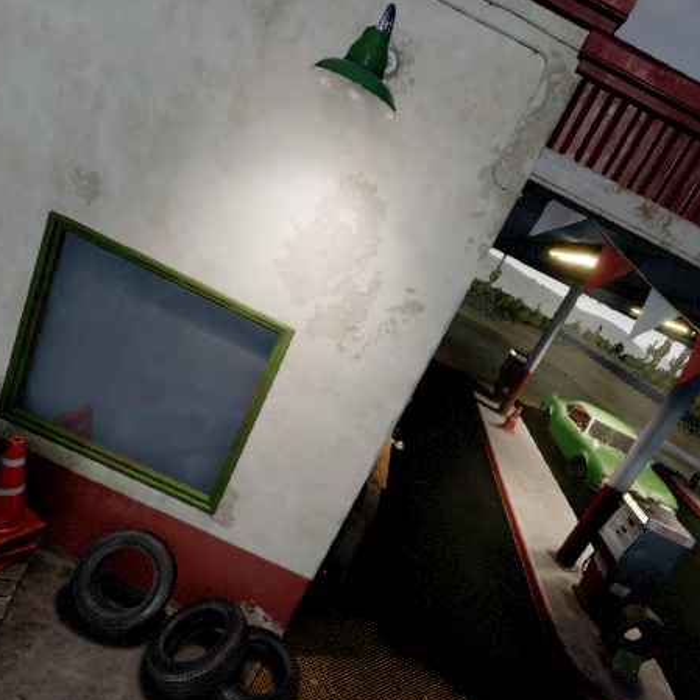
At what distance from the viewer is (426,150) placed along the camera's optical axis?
300cm

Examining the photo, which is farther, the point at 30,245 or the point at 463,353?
the point at 463,353

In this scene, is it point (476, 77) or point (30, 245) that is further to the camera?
point (30, 245)

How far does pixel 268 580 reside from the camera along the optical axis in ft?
12.6

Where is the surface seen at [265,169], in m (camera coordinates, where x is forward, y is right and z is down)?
(3.15, -0.51, -1.10)

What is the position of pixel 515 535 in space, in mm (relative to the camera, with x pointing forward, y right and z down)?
(7507, 2582, 2895)

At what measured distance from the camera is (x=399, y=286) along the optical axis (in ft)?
10.5

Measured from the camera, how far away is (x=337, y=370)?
3.38 m

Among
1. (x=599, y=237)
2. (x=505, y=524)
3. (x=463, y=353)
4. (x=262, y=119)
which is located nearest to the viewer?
(x=262, y=119)

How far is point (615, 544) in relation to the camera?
5.97m

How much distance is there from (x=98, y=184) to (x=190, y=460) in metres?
1.96

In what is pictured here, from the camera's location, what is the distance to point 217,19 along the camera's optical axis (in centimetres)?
299

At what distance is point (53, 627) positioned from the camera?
11.5ft

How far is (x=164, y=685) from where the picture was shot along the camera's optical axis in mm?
3234

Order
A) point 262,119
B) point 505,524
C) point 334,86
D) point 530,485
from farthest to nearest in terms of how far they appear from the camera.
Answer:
point 530,485
point 505,524
point 262,119
point 334,86

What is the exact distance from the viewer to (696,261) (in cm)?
293

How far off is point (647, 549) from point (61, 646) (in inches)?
235

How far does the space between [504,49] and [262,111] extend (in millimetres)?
1428

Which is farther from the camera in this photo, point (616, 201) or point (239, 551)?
point (239, 551)

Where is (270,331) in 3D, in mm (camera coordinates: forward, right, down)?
(3439, -532, -120)

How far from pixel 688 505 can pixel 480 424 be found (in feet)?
24.5

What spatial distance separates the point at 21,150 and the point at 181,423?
201 cm

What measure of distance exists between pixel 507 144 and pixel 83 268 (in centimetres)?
285
